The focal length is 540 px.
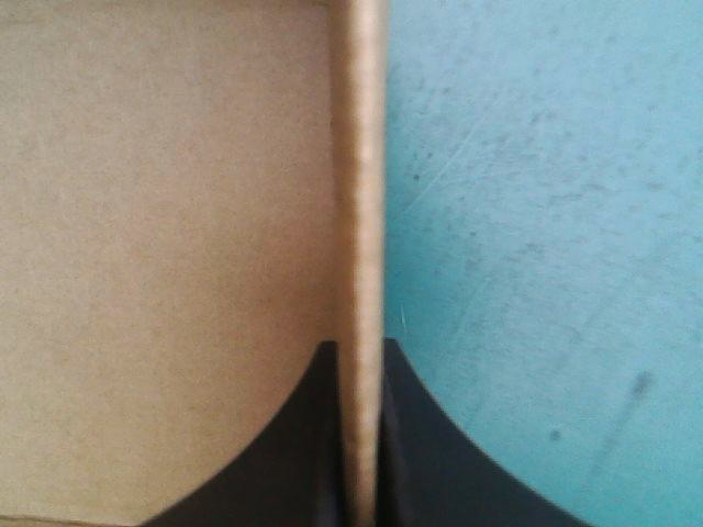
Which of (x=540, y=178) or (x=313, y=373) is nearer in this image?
(x=313, y=373)

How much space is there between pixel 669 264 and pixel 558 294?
0.042 meters

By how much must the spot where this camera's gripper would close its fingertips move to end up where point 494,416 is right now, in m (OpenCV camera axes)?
(0.056, 0.040, 0.096)

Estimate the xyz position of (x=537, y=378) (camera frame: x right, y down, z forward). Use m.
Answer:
(0.074, 0.055, 0.216)

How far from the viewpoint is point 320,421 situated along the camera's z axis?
8.5 centimetres

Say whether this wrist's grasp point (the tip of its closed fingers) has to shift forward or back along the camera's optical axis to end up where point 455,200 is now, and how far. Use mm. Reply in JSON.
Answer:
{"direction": "forward", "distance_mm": 88}

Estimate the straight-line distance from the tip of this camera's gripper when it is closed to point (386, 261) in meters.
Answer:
0.096

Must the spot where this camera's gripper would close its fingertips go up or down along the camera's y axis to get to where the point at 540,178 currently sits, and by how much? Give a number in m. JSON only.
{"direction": "up", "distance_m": 0.055}

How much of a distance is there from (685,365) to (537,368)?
55 millimetres

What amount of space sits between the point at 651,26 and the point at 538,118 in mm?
49

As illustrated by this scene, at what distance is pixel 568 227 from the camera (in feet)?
0.683

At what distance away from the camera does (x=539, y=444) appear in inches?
8.61

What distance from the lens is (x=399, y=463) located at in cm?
7.5

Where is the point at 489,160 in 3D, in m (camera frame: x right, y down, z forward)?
(0.053, -0.029, 0.207)

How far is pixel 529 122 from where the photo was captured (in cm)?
20.5

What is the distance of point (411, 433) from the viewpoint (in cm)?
8.2

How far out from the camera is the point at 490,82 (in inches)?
8.03

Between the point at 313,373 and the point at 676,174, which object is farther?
the point at 676,174

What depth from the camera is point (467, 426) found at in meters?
0.220

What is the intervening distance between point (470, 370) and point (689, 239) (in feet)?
0.313

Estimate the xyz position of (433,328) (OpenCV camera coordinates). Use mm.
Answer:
(33, 36, 217)

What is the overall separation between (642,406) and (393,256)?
0.113m

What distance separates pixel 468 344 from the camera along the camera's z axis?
0.216 metres

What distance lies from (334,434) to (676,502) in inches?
7.97
